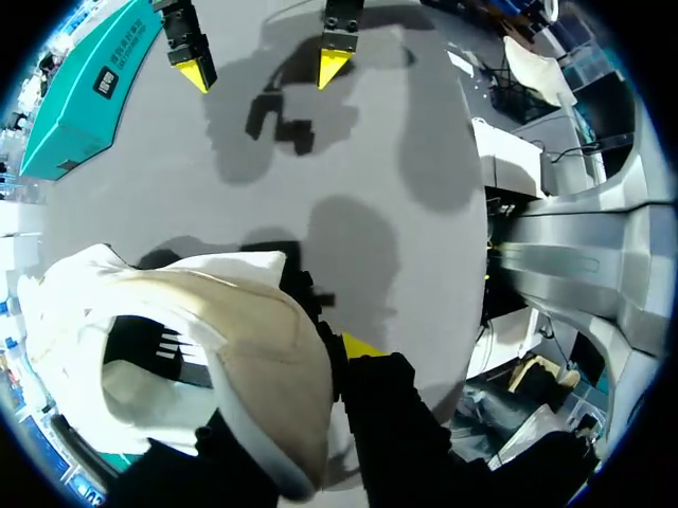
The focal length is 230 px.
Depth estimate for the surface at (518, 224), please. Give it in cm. 48.1 cm.
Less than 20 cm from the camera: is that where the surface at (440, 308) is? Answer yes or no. No.
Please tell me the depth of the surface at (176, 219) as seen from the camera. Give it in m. 0.239 m.
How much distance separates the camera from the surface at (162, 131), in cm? 22.3 cm.
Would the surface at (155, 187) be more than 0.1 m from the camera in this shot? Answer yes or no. Yes.
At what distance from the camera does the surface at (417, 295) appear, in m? 0.278 m.
